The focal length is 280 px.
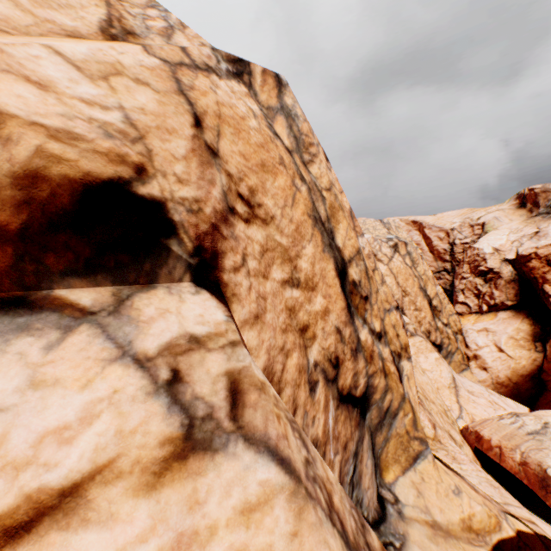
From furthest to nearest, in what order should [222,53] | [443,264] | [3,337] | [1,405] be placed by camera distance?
[443,264] → [222,53] → [3,337] → [1,405]

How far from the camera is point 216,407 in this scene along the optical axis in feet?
9.12

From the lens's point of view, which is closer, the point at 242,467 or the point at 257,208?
the point at 242,467

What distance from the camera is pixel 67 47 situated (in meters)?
3.76

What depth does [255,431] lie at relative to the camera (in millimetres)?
2705

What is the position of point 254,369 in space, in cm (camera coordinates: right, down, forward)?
(-24, 109, 318)

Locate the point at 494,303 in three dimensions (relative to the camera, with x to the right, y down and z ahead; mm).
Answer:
(27239, 3479, 34250)

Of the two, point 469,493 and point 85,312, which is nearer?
point 85,312

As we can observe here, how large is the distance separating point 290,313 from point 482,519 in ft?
33.3

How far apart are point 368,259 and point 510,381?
102 ft

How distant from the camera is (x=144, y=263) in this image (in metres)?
3.71

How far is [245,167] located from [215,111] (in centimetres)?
121

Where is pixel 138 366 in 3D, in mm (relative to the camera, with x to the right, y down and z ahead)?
(-1426, 943, 2861)

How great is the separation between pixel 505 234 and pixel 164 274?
48090 millimetres

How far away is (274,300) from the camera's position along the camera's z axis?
5.85 meters

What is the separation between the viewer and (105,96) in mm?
3777

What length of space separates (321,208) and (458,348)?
3345 centimetres

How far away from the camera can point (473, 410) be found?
2070cm

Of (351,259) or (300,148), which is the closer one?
(300,148)

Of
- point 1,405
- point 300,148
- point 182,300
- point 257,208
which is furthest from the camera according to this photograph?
point 300,148

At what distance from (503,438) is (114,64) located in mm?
22903

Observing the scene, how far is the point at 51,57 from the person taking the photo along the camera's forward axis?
3.50 m

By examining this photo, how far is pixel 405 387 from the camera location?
1078 centimetres
